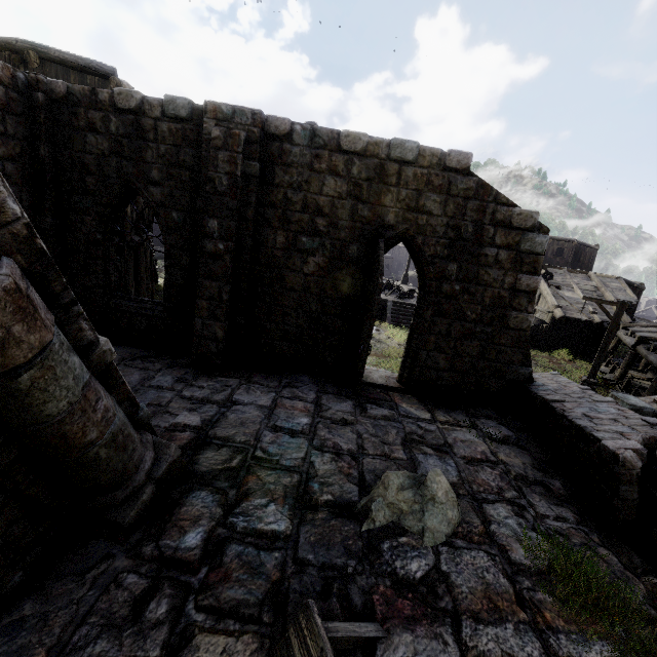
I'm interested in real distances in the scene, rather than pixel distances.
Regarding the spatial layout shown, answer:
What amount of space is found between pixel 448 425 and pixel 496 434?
3.63ft

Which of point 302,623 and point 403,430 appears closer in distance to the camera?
point 302,623

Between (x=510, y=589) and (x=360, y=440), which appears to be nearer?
(x=510, y=589)

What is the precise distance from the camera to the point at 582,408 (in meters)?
6.81

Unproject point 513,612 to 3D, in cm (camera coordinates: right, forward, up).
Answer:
(215, 381, -329)

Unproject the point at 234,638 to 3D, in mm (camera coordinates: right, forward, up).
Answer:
(-901, 3152, -2970)

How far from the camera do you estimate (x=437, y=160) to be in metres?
7.41

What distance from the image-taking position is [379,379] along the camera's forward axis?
9305 mm

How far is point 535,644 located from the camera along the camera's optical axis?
3529 mm

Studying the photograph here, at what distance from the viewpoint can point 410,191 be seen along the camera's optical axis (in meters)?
7.62

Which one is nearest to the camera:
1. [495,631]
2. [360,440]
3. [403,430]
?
[495,631]

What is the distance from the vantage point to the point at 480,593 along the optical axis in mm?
3949

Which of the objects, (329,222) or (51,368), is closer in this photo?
(51,368)

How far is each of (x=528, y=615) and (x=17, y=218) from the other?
20.5 ft

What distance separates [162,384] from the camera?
720 centimetres

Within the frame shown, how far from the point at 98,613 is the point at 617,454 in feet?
22.5

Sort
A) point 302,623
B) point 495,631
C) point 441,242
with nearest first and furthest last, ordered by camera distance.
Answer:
point 302,623, point 495,631, point 441,242

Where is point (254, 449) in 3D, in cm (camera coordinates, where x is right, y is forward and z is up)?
(-129, 571, -210)

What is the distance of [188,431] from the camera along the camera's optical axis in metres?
5.85

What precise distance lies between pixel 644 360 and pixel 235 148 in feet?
87.1

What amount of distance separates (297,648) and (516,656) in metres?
2.33

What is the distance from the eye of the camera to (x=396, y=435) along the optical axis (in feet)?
22.6

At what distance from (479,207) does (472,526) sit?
6.52 m
